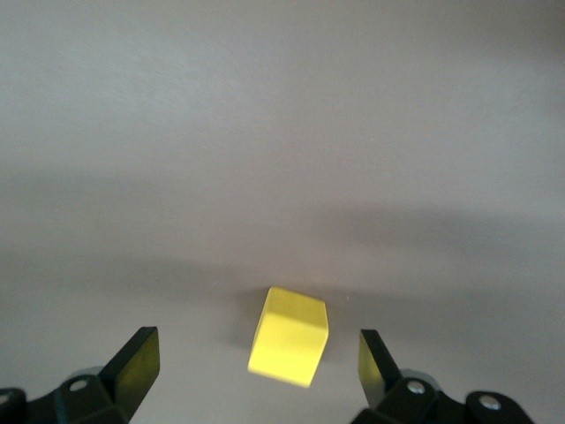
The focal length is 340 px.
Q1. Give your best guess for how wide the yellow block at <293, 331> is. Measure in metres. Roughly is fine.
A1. about 0.05 m

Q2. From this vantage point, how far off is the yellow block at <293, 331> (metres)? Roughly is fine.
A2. about 0.25 m

